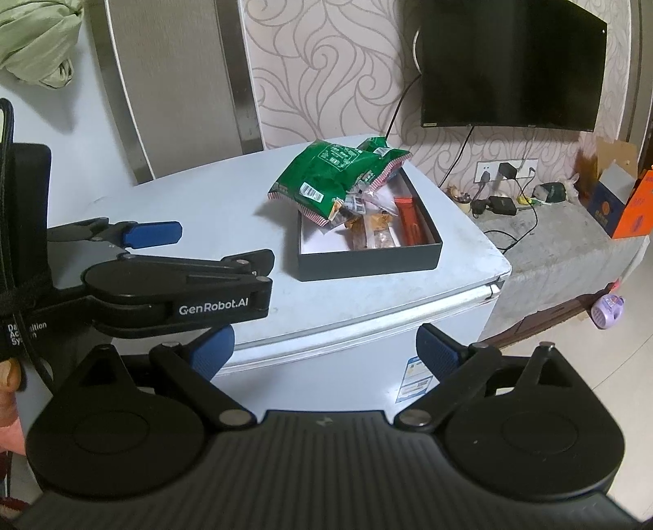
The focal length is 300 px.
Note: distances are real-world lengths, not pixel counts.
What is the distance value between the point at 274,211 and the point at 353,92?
1.622 feet

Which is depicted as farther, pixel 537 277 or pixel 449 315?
pixel 537 277

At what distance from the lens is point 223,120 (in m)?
0.69

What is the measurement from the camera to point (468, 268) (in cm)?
35.8

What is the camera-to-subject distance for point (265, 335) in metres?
0.31

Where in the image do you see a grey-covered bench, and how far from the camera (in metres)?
(571, 237), 0.888 metres

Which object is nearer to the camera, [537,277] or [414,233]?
[414,233]

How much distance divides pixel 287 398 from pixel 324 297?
159 mm

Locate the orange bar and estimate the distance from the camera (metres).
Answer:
[412,220], 0.399 metres

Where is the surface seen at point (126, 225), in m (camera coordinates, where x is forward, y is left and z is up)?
(0.184, 0.142, 0.022)

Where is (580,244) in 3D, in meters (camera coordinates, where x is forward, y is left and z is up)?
(0.856, -0.973, 0.044)

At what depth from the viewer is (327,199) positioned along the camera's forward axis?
1.247 feet

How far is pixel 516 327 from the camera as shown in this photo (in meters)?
1.06

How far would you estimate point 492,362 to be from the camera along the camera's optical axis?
77 mm

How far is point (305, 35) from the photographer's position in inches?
24.80

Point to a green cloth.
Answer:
[37, 45]

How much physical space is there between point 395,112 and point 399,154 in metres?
0.45

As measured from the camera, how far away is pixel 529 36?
1.927ft

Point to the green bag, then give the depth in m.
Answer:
[335, 175], 0.377 m

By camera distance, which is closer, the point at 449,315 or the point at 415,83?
the point at 449,315

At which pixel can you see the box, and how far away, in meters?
(367, 261), 0.349 meters

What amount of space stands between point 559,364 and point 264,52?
827mm
